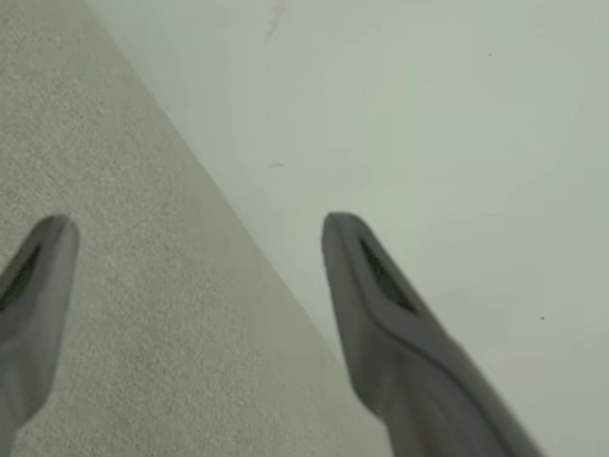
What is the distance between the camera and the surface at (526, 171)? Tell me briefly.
The surface at (526, 171) is at a depth of 28.9 in.
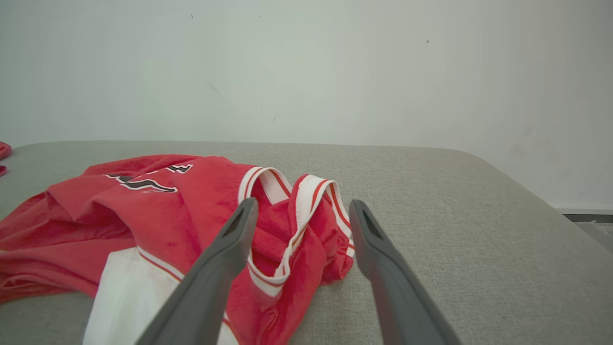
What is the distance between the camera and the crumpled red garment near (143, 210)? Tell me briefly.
The crumpled red garment near (143, 210) is at a depth of 7.1 in.
